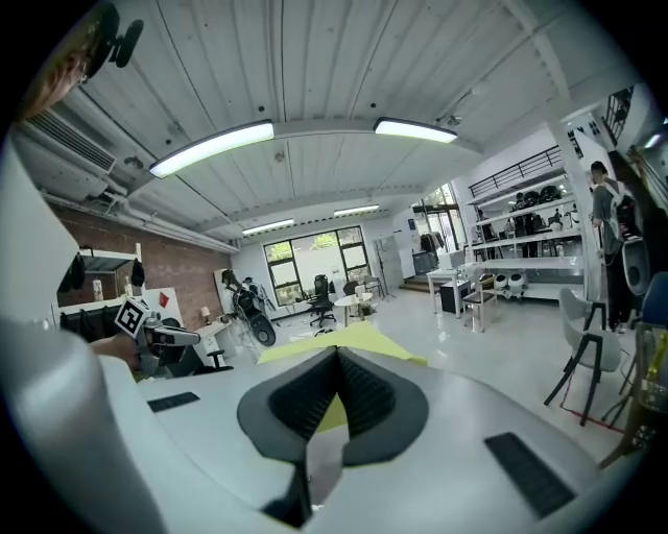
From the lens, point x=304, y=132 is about 177 cm away.
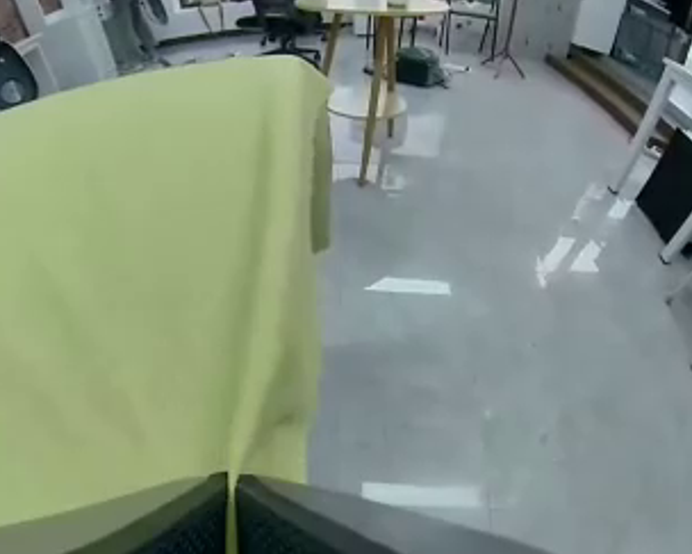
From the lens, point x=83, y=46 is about 314 cm away.
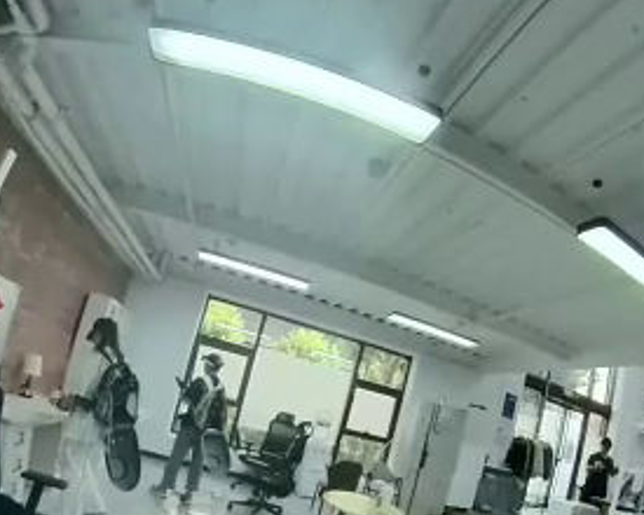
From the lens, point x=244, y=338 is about 684 cm away.
